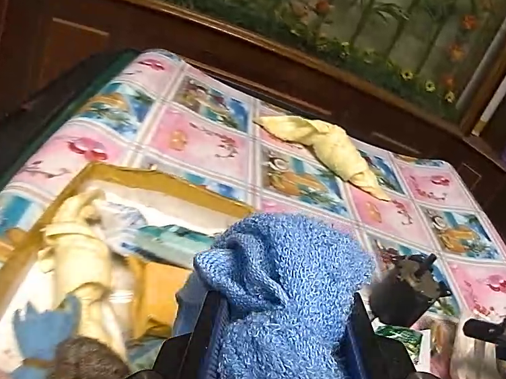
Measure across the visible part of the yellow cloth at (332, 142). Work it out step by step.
Physical size ≈ 6.5 cm
Endpoints: (320, 162), (342, 128)
Apparent size = √((342 − 320)² + (162 − 128)²) = 40 px
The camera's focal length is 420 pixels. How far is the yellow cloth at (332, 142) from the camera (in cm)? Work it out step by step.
Depth = focal length × physical size ÷ apparent size = 420 × 6.5 ÷ 40 = 68.2 cm
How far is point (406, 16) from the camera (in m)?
1.403
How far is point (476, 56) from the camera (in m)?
1.491
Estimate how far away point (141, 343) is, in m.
0.257
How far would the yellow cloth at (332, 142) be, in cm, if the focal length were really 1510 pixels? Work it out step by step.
Depth = focal length × physical size ÷ apparent size = 1510 × 6.5 ÷ 40 = 245.4 cm
